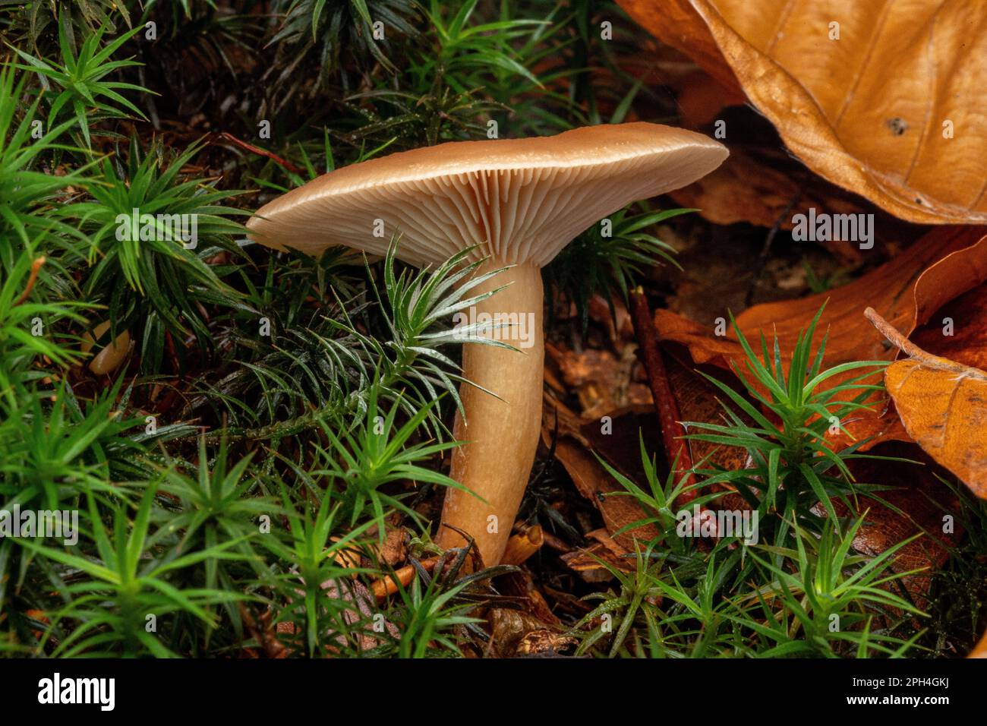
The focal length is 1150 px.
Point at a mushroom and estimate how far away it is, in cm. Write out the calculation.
Position in the image: (503, 233)
Endpoints: (440, 541), (519, 142)
Size in pixels = √((519 − 440)² + (541 − 142)²) = 407 px
Physical size ≈ 4.2 cm
Depth = focal length × physical size ÷ size in pixels = 1150 × 4.2 ÷ 407 = 11.9 cm
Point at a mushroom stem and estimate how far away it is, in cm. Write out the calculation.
Position in the image: (499, 417)
Endpoints: (484, 562), (522, 266)
Size in pixels = √((522 − 484)² + (562 − 266)²) = 298 px
Physical size ≈ 3.2 cm
Depth = focal length × physical size ÷ size in pixels = 1150 × 3.2 ÷ 298 = 12.3 cm
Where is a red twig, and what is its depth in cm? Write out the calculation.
Position in the image: (662, 392)
Endpoints: (635, 289), (690, 501)
Size in pixels = √((690 − 635)² + (501 − 289)²) = 219 px
Physical size ≈ 2.4 cm
Depth = focal length × physical size ÷ size in pixels = 1150 × 2.4 ÷ 219 = 12.6 cm
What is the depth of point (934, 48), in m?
0.125
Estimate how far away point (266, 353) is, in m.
0.120
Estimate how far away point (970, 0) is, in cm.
12.4
